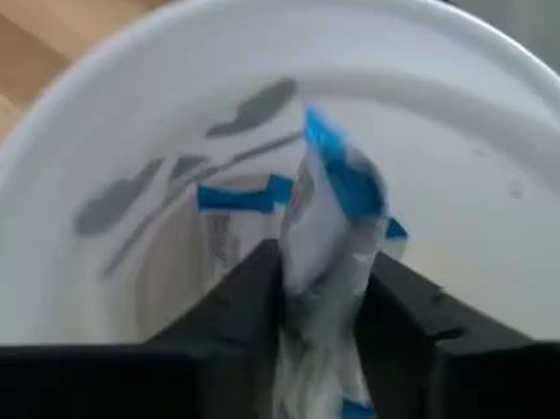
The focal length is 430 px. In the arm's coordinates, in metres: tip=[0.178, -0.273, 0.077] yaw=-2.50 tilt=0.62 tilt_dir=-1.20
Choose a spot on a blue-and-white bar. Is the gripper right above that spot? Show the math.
Blue-and-white bar: pixel (328, 229)
Where the gripper would land: (318, 255)
Offset right in the picture ≈ -0.009 m, ignoring height (the point only appears right of the landing spot because of the viewpoint)
Offset up in the picture ≈ 0.002 m
Picture right, in the arm's axes = (cos(yaw), sin(yaw)) = (cos(-2.50), sin(-2.50)) = (-0.801, -0.598)
Picture up, in the arm's axes = (-sin(yaw), cos(yaw)) = (0.598, -0.801)
Move = offset right × picture right + offset up × picture up = -0.009 × (-0.801, -0.598) + 0.002 × (0.598, -0.801) = (0.008, 0.004) m
Target = tip + move = (0.178, -0.273) + (0.008, 0.004) = (0.186, -0.269) m
Length of the move = √(0.008² + 0.004²) = 0.009 m
Lined up (within 0.02 m)? 0.009 < 0.02, so yes
